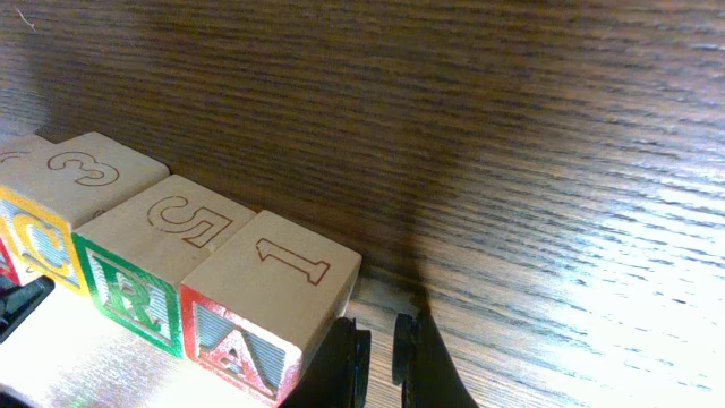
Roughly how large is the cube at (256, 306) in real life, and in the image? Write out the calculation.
Real span ≈ 4.0 cm
Edges: (217, 374), (304, 227)
Apparent span = √((304 − 217)² + (374 − 227)²) = 171 px
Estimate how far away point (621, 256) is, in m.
0.068
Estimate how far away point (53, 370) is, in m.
0.263
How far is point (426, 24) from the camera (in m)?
0.062
